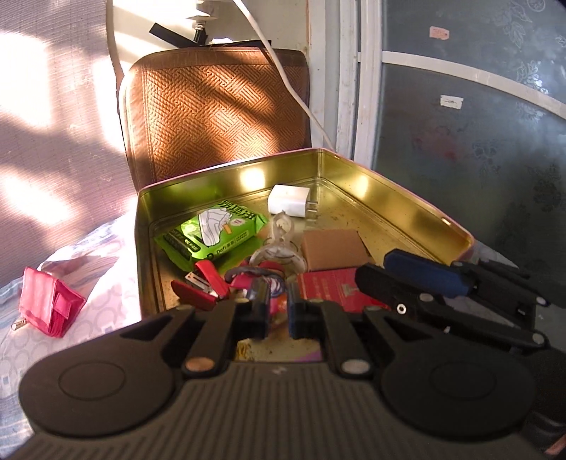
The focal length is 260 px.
| front-most of the pink tin box at pixel (405, 194), the brown card box at pixel (333, 248) | The brown card box. |
| camera-to-brown woven cushion at pixel (216, 106) distance | 33.9 cm. |
| est. distance the brown woven cushion at pixel (216, 106) to the white charger at pixel (288, 200) | 17.0 cm. |
| more remote of the red booklet at pixel (329, 287) and the white charger at pixel (288, 200) | The white charger. |
| proximity winner the green packet at pixel (212, 234) vs point (89, 374) | Point (89, 374). |
| more distant of the red stapler at pixel (202, 283) / point (414, 356) | The red stapler at pixel (202, 283). |
